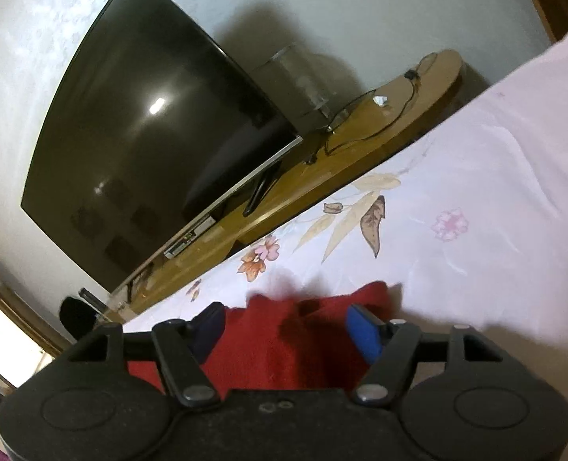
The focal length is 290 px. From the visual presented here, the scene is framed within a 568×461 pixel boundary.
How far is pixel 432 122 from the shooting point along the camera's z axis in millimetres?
531

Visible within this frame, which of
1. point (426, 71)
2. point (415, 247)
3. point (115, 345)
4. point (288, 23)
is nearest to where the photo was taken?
point (115, 345)

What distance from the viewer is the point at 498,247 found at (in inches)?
5.06

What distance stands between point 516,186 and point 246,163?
0.712m

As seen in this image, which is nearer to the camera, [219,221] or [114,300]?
[219,221]

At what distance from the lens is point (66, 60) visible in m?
0.804

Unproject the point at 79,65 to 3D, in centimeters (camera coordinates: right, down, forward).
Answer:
(-62.0, -50.7, 61.0)

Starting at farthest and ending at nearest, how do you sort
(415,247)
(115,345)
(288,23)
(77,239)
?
(77,239) → (288,23) → (415,247) → (115,345)

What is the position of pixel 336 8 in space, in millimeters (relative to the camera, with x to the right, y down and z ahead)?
(163, -700, 708)

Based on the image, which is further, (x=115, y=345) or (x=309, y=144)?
(x=309, y=144)

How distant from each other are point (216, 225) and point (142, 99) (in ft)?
1.512

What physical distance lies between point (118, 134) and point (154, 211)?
287mm

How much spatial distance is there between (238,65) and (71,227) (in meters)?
0.934

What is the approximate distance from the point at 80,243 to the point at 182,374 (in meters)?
1.280

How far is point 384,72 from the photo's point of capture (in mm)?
810

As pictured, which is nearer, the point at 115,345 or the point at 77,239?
the point at 115,345

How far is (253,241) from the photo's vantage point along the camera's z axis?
2.327 ft

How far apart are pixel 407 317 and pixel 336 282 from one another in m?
0.072

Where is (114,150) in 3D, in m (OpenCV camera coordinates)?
(-0.530, -0.254, 0.779)

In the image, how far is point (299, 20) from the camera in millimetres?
746

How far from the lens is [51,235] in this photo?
3.333ft

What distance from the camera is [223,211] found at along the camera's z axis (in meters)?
0.938

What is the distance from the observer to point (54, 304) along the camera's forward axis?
1929 mm
